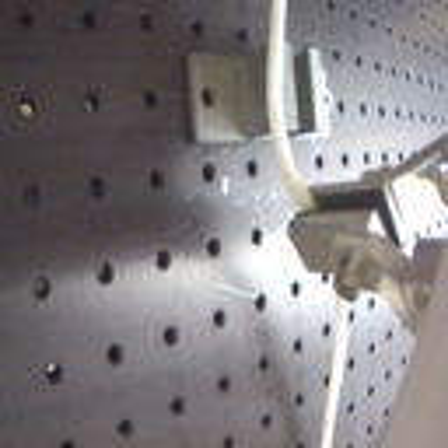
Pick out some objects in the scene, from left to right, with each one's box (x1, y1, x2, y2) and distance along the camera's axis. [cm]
- metal pegboard: [0, 0, 448, 448], 14.5 cm
- grey metal bracket: [189, 46, 332, 144], 15.8 cm

